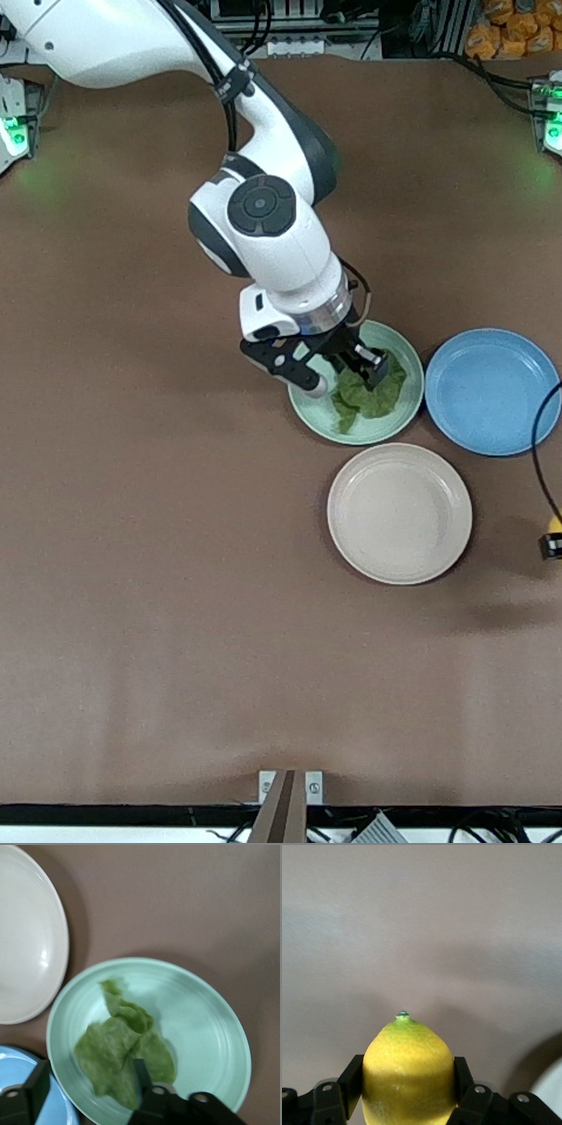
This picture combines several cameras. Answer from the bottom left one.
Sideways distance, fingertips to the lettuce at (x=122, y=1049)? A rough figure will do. 3 cm to the right.
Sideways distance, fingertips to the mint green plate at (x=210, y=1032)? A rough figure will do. 11 cm to the right.
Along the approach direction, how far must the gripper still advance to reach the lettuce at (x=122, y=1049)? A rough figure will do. 5 cm.
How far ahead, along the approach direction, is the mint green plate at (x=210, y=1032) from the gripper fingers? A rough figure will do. 5 cm.
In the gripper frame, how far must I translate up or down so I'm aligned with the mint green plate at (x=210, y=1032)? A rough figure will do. 1 cm up.
